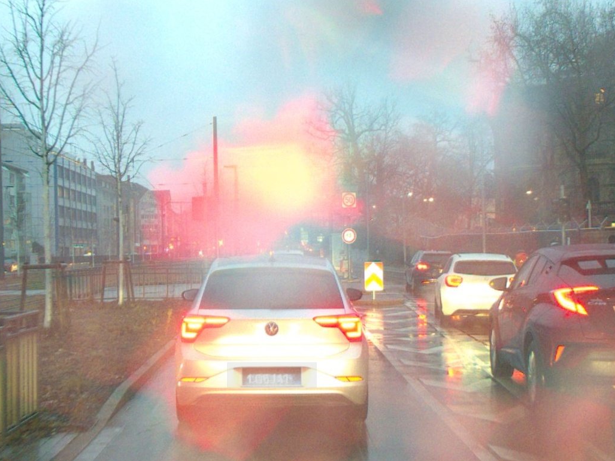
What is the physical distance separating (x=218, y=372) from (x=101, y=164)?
72.5 inches

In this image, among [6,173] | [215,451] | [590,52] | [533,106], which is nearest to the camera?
[6,173]

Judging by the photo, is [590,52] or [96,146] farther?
[590,52]

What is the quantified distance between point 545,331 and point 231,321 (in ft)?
9.05

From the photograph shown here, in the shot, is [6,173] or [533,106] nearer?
[6,173]

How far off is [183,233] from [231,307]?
0.69m

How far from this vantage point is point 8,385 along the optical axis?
703 cm

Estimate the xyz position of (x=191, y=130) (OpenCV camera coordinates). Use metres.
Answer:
(-0.89, -0.74, 7.50)

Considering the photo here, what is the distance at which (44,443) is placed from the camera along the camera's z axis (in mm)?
7493

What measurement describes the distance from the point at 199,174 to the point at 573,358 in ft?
11.7

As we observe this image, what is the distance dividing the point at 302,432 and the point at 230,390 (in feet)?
2.19

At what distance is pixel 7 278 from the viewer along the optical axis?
7.04m

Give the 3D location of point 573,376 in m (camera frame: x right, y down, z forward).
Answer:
(2.27, 1.19, 8.22)

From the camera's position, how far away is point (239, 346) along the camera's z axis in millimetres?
7806

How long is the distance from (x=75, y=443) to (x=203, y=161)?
2.26 metres

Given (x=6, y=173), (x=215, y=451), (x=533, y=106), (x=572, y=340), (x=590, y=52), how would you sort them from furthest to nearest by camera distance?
1. (x=590, y=52)
2. (x=533, y=106)
3. (x=572, y=340)
4. (x=215, y=451)
5. (x=6, y=173)

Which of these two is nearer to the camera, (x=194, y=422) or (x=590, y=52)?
(x=194, y=422)

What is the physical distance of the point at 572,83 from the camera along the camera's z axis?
180 feet

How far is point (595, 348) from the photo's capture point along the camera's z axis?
8206mm

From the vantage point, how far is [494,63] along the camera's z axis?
6097 centimetres

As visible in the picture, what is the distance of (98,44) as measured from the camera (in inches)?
283

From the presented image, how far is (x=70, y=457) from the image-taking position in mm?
7139

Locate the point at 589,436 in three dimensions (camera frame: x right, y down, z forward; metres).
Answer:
(2.37, 1.64, 8.08)
